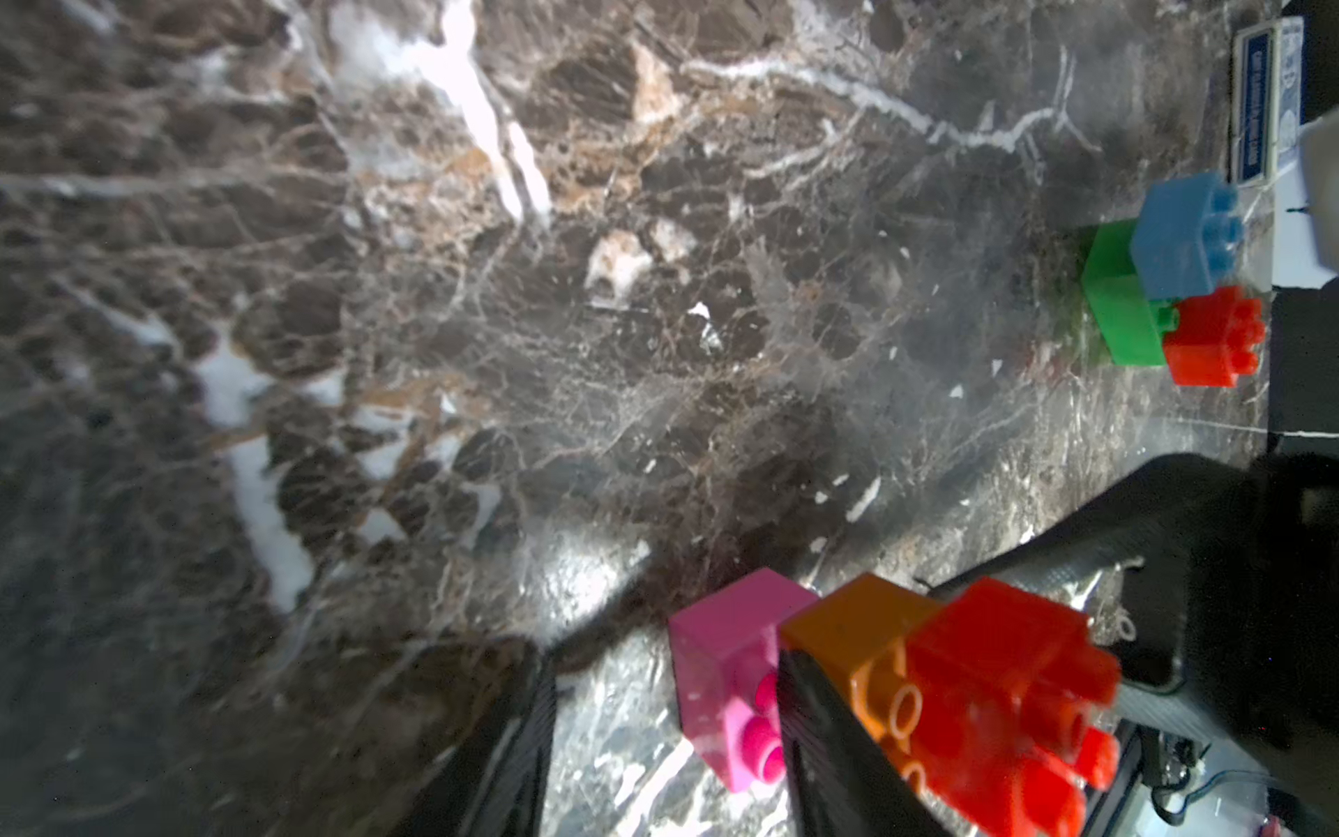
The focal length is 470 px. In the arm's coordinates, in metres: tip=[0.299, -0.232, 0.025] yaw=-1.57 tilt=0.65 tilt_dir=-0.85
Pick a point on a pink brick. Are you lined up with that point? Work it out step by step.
Pink brick: pixel (725, 651)
Spot straight below the gripper: (628, 639)
Offset right in the image ≈ 0.013 m
Offset up in the image ≈ 0.002 m
Image right, in the arm's axes = (cos(yaw), sin(yaw)) = (cos(-1.57), sin(-1.57)) = (0.001, -1.000)
Image up, in the arm's axes = (-sin(yaw), cos(yaw)) = (1.000, 0.001)
Move = offset right × image right + offset up × image up = 0.013 × (0.001, -1.000) + 0.002 × (1.000, 0.001) = (0.002, -0.013) m
New position = tip + move = (0.299, -0.232) + (0.002, -0.013) = (0.301, -0.245) m
Distance to move = √(0.002² + (-0.013)²) = 0.013 m
Lined up (within 0.02 m)? 0.013 < 0.02, so yes
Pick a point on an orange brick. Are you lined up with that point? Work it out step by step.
Orange brick: pixel (854, 624)
Spot straight below the gripper: (628, 639)
Offset right in the image ≈ 0.036 m
Offset up in the image ≈ 0.008 m
Image right, in the arm's axes = (cos(yaw), sin(yaw)) = (cos(-1.57), sin(-1.57)) = (0.001, -1.000)
Image up, in the arm's axes = (-sin(yaw), cos(yaw)) = (1.000, 0.001)
Move = offset right × image right + offset up × image up = 0.036 × (0.001, -1.000) + 0.008 × (1.000, 0.001) = (0.008, -0.036) m
New position = tip + move = (0.299, -0.232) + (0.008, -0.036) = (0.307, -0.268) m
Distance to move = √(0.008² + (-0.036)²) = 0.037 m
Lined up (within 0.02 m)? 0.037 ≥ 0.02, so no
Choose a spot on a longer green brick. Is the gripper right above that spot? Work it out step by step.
Longer green brick: pixel (1116, 304)
Spot straight below the gripper: (628, 639)
Offset right in the image ≈ 0.246 m
Offset up in the image ≈ 0.087 m
Image right, in the arm's axes = (cos(yaw), sin(yaw)) = (cos(-1.57), sin(-1.57)) = (0.001, -1.000)
Image up, in the arm's axes = (-sin(yaw), cos(yaw)) = (1.000, 0.001)
Move = offset right × image right + offset up × image up = 0.246 × (0.001, -1.000) + 0.087 × (1.000, 0.001) = (0.087, -0.246) m
New position = tip + move = (0.299, -0.232) + (0.087, -0.246) = (0.386, -0.478) m
Distance to move = √(0.087² + (-0.246)²) = 0.261 m
Lined up (within 0.02 m)? 0.261 ≥ 0.02, so no
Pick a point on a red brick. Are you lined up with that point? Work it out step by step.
Red brick: pixel (1015, 688)
Spot straight below the gripper: (628, 639)
Offset right in the image ≈ 0.048 m
Offset up in the image ≈ 0.005 m, after correcting for the viewing angle (in raw pixels, the point is below the landing spot)
Image right, in the arm's axes = (cos(yaw), sin(yaw)) = (cos(-1.57), sin(-1.57)) = (0.001, -1.000)
Image up, in the arm's axes = (-sin(yaw), cos(yaw)) = (1.000, 0.001)
Move = offset right × image right + offset up × image up = 0.048 × (0.001, -1.000) + 0.005 × (1.000, 0.001) = (0.005, -0.048) m
New position = tip + move = (0.299, -0.232) + (0.005, -0.048) = (0.304, -0.280) m
Distance to move = √(0.005² + (-0.048)²) = 0.048 m
Lined up (within 0.02 m)? 0.048 ≥ 0.02, so no
